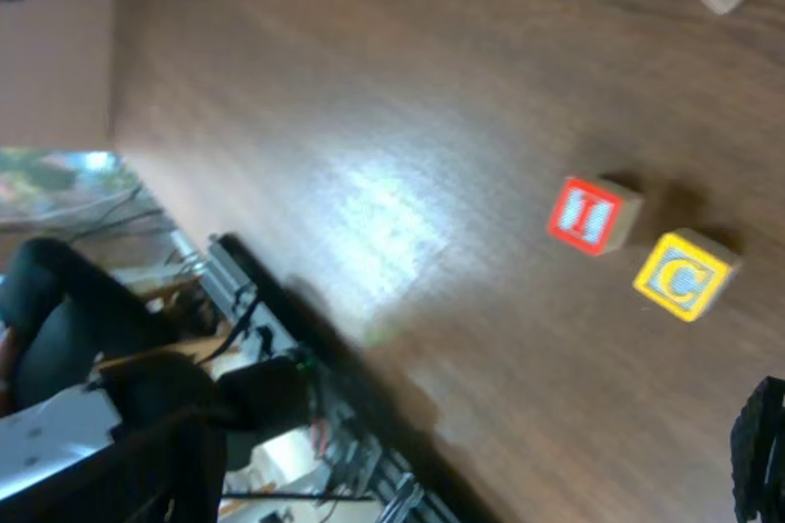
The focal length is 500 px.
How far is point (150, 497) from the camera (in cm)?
7.3
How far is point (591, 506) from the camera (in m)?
0.29
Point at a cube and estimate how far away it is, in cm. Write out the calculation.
Pixel: (690, 266)
Endpoints: (664, 306), (709, 238)
Size in the image = sqrt((709 - 664)^2 + (306 - 238)^2) = 82 px
True size ≈ 3.6 cm
Distance = focal length * true size / size in the image = 500 * 3.6 / 82 = 22.0 cm
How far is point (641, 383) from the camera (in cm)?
26.4
